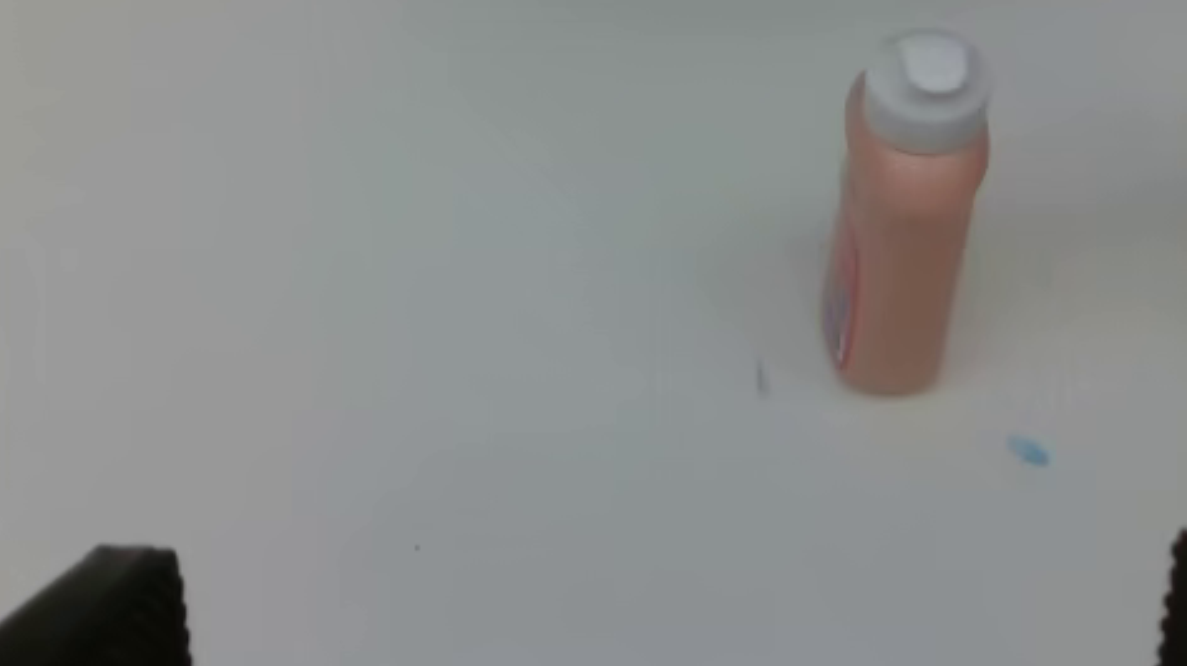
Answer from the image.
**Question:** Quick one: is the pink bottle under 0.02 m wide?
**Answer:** No

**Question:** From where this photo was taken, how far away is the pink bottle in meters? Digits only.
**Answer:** 0.357

